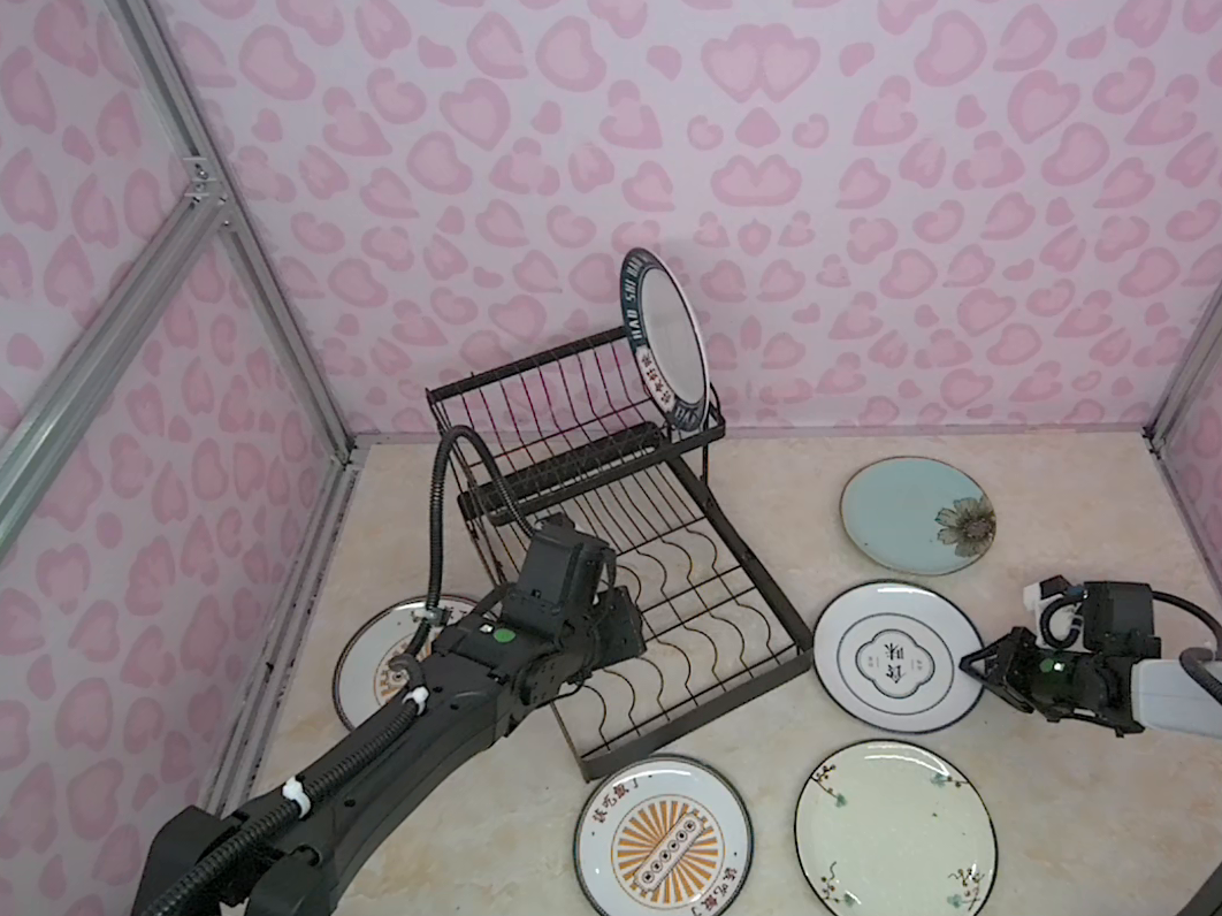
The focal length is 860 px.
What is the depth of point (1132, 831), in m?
0.879
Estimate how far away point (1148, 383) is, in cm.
120.2
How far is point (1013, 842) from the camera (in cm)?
87.1
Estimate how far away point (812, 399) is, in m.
1.226
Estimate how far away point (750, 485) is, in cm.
119.1
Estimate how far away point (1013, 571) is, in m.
1.080
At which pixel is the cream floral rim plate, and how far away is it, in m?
(895, 841), 0.862 m
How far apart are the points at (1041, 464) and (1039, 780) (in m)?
0.477
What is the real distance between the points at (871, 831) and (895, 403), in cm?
61.5
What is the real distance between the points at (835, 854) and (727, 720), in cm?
17.7
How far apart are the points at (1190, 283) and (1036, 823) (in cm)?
69.1
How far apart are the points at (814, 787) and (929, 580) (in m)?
0.315
